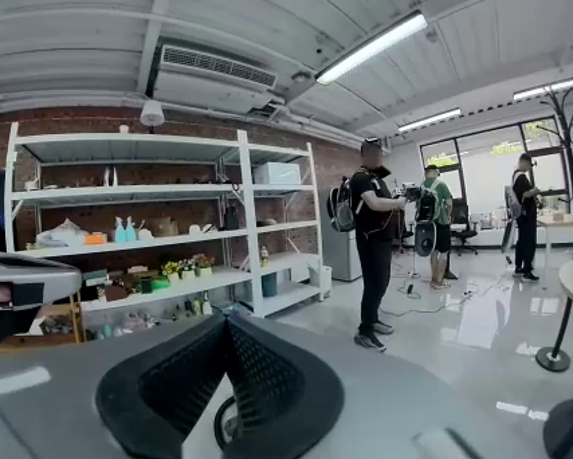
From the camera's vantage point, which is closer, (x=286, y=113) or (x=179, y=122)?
(x=179, y=122)

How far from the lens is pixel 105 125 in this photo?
1.415m

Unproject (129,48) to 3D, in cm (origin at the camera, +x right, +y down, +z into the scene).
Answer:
(-136.5, -177.4, 113.7)

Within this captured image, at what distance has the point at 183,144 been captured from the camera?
1530mm

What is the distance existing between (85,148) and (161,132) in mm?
931

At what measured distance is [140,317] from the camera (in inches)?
57.68

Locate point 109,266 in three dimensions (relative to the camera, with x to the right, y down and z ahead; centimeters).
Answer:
(-168.4, 38.7, 146.6)

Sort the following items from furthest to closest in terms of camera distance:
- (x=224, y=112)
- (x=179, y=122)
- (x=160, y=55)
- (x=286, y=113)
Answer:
(x=286, y=113) → (x=224, y=112) → (x=179, y=122) → (x=160, y=55)

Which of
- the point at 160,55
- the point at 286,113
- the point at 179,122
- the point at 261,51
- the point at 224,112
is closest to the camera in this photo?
the point at 160,55

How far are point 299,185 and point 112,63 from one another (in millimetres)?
2479

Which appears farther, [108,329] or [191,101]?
[191,101]

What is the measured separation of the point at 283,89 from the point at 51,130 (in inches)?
115.09

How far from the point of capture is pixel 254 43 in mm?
1392

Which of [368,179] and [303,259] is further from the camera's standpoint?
[303,259]

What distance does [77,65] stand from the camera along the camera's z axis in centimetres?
95.7

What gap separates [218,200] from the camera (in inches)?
90.18

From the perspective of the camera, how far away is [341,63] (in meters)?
1.637

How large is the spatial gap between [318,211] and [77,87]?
10.851 feet

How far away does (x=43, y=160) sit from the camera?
0.943 m

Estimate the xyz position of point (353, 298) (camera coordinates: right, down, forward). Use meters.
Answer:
(0.891, 0.884, 2.634)

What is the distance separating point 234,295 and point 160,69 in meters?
2.578

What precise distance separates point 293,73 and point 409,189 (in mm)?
1960

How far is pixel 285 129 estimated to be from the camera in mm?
3150
